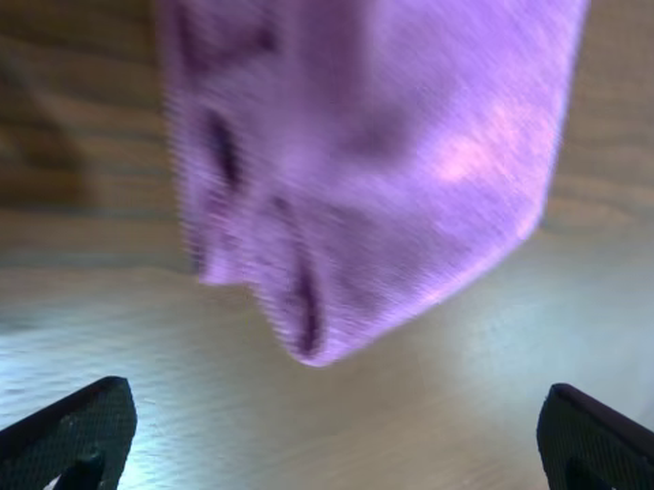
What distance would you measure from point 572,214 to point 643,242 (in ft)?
0.339

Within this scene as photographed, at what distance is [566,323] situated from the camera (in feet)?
0.931

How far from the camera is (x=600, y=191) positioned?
0.271 meters

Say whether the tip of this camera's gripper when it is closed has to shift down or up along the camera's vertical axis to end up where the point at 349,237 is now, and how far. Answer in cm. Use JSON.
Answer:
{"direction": "up", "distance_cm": 3.6}

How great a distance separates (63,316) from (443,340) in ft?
0.548

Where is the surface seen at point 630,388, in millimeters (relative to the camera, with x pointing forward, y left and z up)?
(361, -252, -120)

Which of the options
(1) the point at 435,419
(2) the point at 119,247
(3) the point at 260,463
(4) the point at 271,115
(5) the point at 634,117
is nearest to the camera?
(4) the point at 271,115

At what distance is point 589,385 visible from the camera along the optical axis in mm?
321

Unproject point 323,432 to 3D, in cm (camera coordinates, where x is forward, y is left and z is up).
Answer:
(19.4, 0.1, -8.2)

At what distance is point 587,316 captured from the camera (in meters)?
0.297

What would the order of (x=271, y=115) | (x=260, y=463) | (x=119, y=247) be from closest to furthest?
(x=271, y=115) → (x=119, y=247) → (x=260, y=463)

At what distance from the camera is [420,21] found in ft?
0.408

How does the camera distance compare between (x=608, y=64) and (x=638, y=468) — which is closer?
(x=638, y=468)

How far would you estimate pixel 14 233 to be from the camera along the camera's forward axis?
122 mm

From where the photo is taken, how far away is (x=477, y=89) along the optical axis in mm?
140

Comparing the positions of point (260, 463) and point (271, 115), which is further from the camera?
point (260, 463)

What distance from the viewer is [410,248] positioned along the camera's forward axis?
0.141 meters

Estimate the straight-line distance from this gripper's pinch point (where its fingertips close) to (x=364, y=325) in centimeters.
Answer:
3.5

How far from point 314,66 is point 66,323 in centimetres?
10.5

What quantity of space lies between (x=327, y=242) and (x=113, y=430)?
0.069m

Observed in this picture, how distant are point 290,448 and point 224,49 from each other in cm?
15.6

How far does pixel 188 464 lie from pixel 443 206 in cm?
13.3

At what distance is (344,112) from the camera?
127mm

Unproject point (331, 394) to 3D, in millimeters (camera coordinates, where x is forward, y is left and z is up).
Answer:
(192, -2, -65)

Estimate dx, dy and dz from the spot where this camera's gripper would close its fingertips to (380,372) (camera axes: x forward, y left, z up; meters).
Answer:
(0.110, -0.025, -0.025)

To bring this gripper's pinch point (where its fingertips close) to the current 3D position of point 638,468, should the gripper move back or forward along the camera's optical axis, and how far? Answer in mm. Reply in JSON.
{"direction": "back", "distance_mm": 31}

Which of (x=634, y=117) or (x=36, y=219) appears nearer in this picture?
(x=36, y=219)
